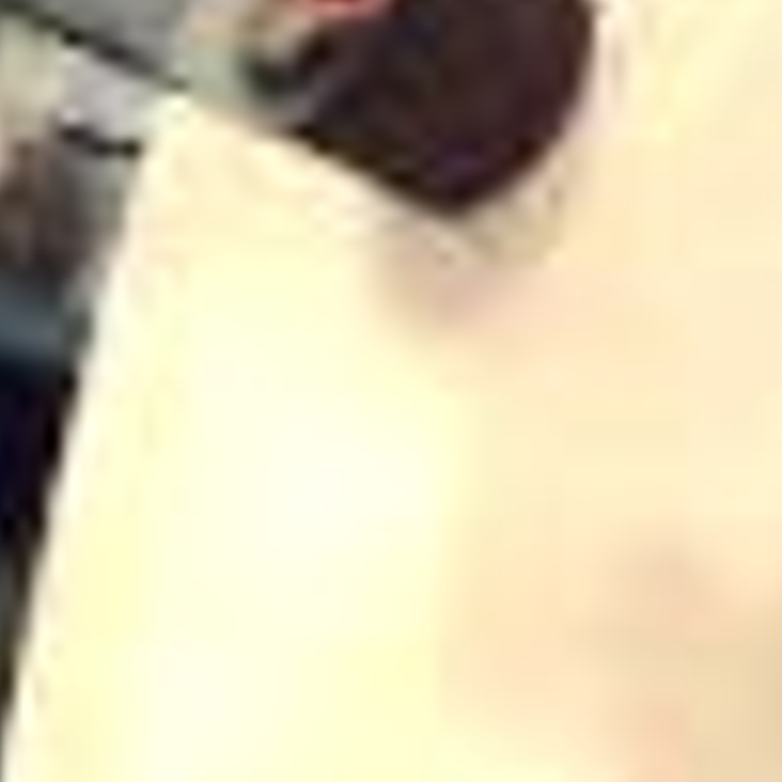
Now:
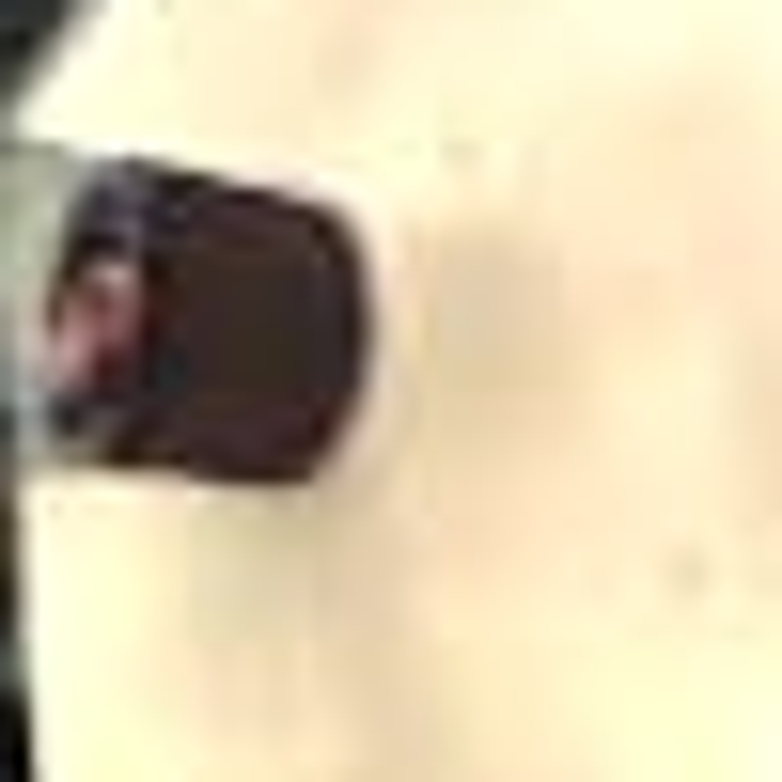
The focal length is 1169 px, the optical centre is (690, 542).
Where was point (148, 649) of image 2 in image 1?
[257, 322]
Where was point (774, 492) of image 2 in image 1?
out of view
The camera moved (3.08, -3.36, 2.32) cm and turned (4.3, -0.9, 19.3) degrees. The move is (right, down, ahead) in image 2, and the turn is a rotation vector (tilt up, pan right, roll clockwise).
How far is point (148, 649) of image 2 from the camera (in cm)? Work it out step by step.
In image 1: (257, 322)
Lens distortion: too large to triangulate
Estimated depth ≈ 55.4 cm
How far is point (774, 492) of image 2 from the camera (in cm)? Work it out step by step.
In image 1: out of view, so can't triangulate
Estimated depth ≈ 30.4 cm
